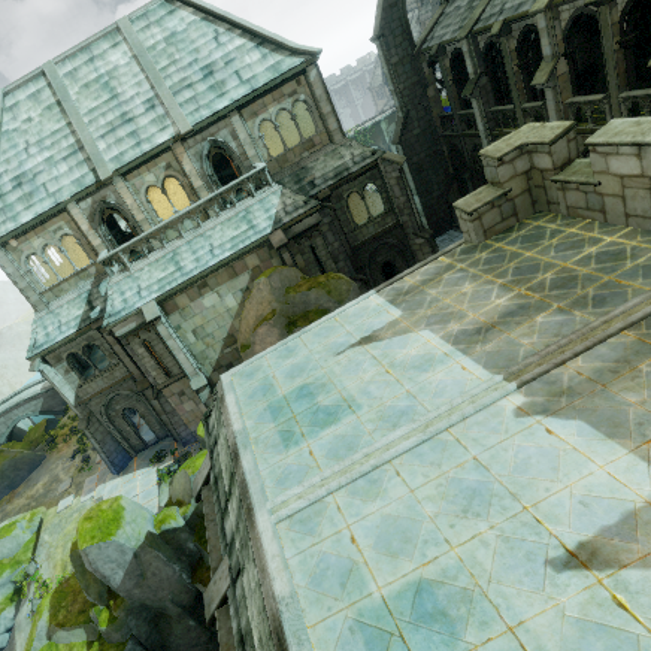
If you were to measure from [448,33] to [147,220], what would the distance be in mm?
20925

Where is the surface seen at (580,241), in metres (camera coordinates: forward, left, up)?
(10.35, -4.98, 1.64)

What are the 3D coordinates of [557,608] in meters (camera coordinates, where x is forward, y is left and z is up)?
(4.80, -2.24, -2.77)

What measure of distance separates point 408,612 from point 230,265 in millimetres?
19584

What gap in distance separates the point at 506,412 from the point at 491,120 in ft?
89.2

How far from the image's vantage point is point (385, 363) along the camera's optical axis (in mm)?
9436

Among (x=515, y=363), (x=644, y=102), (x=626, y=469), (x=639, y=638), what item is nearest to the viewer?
(x=639, y=638)

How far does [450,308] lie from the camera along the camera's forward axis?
10185 mm

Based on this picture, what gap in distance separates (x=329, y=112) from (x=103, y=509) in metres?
21.2

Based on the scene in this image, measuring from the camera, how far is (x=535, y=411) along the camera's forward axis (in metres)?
7.04

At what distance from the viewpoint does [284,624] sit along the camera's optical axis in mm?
5566

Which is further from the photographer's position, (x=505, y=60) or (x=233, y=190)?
(x=505, y=60)

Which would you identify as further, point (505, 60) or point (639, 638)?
point (505, 60)

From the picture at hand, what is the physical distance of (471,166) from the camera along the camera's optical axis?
112 ft

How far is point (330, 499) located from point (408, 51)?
3325 centimetres

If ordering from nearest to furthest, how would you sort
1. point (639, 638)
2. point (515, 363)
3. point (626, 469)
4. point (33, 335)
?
point (639, 638)
point (626, 469)
point (515, 363)
point (33, 335)

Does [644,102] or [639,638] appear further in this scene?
[644,102]

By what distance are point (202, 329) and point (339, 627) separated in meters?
19.6

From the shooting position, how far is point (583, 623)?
463 centimetres

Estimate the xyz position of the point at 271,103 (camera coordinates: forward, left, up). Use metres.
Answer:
(24.27, 2.84, 10.93)

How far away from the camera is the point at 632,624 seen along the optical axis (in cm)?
450

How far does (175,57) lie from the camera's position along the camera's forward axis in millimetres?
24037

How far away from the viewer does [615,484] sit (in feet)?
18.7
